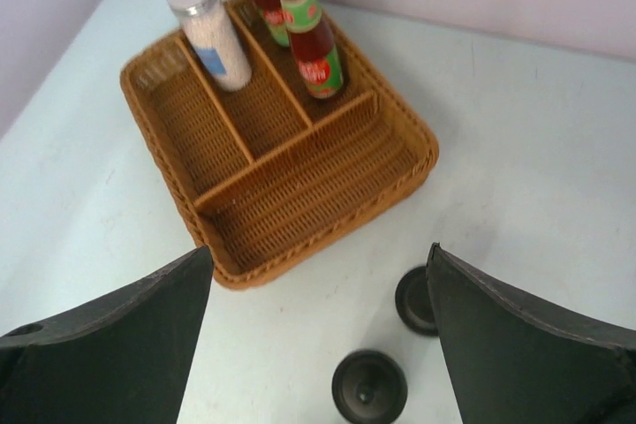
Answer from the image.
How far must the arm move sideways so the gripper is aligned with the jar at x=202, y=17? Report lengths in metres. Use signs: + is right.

-0.137

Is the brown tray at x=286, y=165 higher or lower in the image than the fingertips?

Higher.

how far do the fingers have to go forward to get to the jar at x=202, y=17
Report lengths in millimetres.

376

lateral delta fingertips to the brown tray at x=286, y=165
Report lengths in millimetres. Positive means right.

-43

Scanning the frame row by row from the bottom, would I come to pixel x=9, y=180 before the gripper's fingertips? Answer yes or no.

No.

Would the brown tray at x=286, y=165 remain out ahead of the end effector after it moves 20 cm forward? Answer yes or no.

Yes.

